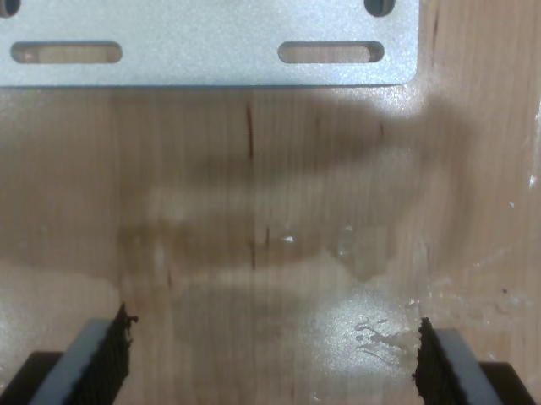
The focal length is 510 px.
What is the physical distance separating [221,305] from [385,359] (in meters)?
0.06

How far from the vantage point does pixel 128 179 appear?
158mm

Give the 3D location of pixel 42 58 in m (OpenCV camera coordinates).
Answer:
(-0.067, -0.040, 0.148)

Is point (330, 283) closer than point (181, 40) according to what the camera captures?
No

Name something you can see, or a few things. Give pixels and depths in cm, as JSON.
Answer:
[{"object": "slotted metal plate", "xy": [204, 43], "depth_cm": 14.8}]

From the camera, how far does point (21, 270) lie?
0.16m

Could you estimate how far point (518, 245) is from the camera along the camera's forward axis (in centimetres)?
17.0

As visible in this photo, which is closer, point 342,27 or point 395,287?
point 342,27

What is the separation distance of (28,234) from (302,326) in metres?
0.09

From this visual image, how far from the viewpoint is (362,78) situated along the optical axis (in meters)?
0.15

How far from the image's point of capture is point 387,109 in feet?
0.52

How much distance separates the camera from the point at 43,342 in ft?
0.55

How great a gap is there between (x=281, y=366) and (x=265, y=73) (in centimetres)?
9.5

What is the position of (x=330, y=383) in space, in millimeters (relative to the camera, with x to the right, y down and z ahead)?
(18, 62, 175)

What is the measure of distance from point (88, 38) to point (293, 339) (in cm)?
11.2

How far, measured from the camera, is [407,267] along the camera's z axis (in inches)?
6.66

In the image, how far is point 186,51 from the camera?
5.84 inches
